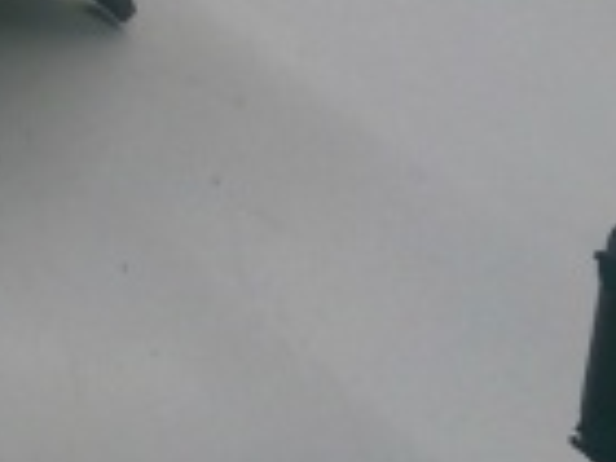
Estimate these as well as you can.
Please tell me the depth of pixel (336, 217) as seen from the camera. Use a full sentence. Pixel (336, 217) lies at roughly 222 millimeters from the camera.
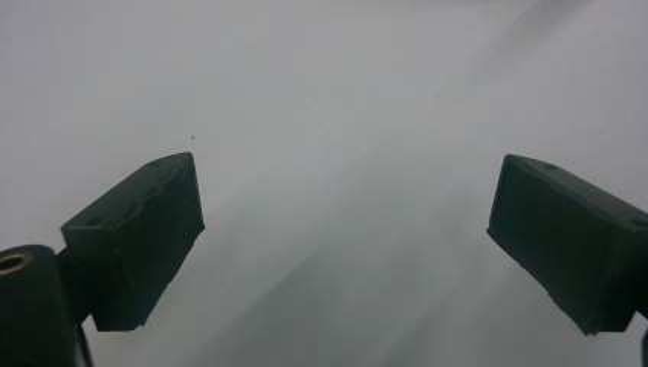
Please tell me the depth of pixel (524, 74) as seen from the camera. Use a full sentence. Pixel (524, 74) lies at roughly 169 millimeters from the camera.
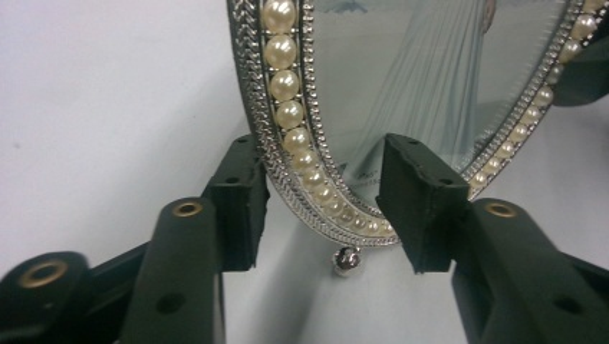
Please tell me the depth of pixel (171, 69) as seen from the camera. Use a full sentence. Pixel (171, 69) lies at roughly 189 millimeters from the camera.
